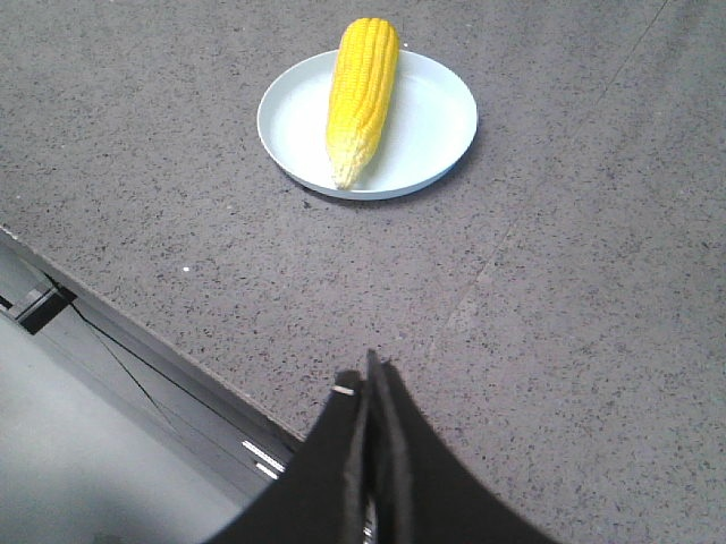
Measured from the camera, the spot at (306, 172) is 450mm away.
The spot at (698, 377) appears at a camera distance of 346mm.
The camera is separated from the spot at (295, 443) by 341mm.
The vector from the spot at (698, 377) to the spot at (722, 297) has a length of 69mm.
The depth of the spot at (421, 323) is 371mm.
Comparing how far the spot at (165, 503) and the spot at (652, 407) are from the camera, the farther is the spot at (165, 503).
